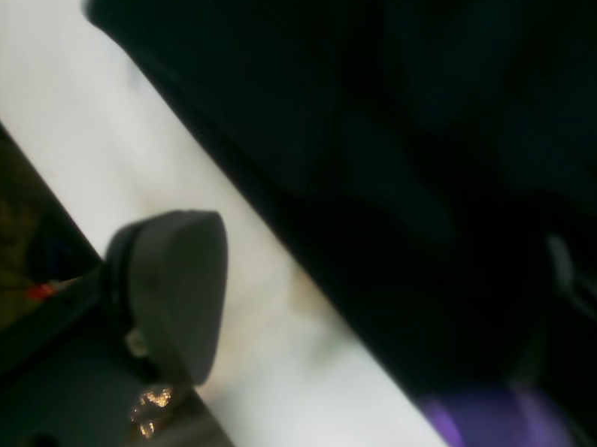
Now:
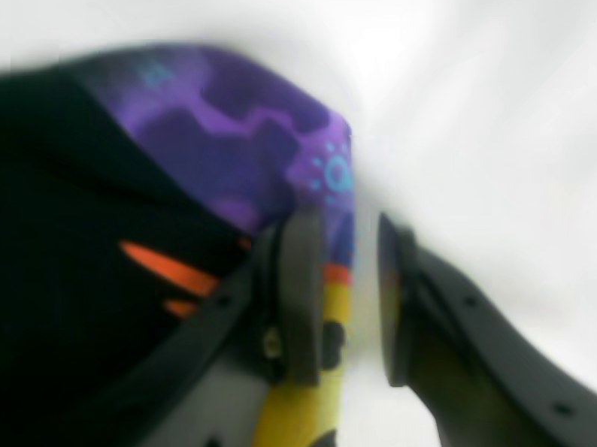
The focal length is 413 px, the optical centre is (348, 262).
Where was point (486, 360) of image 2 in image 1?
on the gripper
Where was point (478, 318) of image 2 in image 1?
on the gripper
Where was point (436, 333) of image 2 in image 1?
on the gripper
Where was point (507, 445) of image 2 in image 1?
on the gripper
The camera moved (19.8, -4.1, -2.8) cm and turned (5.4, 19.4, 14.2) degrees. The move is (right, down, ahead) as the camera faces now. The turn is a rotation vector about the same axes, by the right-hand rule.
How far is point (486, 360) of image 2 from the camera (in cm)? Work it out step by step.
In image 1: it moves with the camera, so can't triangulate
Depth by eye ≈ 6.5 cm
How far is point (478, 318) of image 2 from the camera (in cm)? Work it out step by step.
In image 1: it moves with the camera, so can't triangulate
Depth by eye ≈ 7.6 cm
